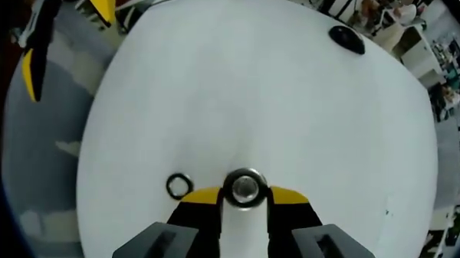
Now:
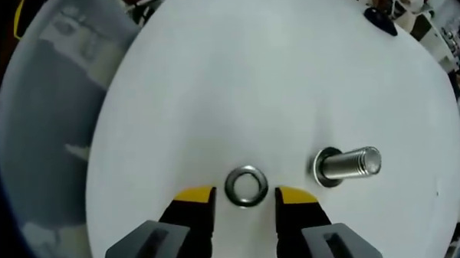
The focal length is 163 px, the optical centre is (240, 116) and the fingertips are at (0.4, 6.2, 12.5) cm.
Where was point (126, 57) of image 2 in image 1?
[112, 64]
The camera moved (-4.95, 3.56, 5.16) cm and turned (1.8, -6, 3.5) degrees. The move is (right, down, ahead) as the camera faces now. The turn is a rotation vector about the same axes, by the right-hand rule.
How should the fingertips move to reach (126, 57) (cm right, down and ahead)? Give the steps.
In image 1: (112, 64)
Lens distortion: too large to triangulate
Depth by eye ≈ 17.1 cm
Right of the camera ≈ -15.5 cm
Down from the camera ≈ -8.0 cm
From the fingertips = (right, down, depth) - fingertips = (-15.5, -8.0, 17.1) - (0.4, 6.2, 12.5) = (-15.9, -14.2, 4.6) cm
Between the fingers? no
